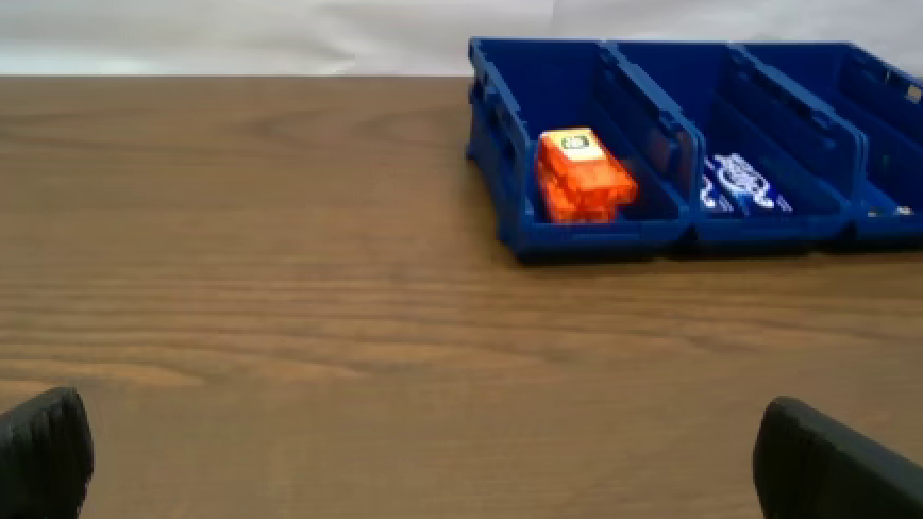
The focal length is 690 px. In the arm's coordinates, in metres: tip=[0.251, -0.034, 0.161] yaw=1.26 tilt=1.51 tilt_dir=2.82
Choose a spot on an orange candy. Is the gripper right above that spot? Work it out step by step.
Orange candy: at (585, 181)
Going straight down, the gripper lands: below the image
Gap right in the image ~ 0.093 m
Gap up in the image ~ 0.284 m
Image right, in the arm's axes = (cos(yaw), sin(yaw)) = (cos(1.26), sin(1.26)) = (0.306, 0.952)
Image up, in the arm's axes = (-sin(yaw), cos(yaw)) = (-0.952, 0.306)
Move = gap right * image right + gap up * image up = 0.093 * (0.306, 0.952) + 0.284 * (-0.952, 0.306) = (-0.242, 0.175) m
Target = tip + move = (0.251, -0.034) + (-0.242, 0.175) = (0.009, 0.141) m
Length of the move = sqrt((-0.242)**2 + 0.175**2) = 0.299 m
Lined up (within 0.02 m)? 0.299 >= 0.02, so no
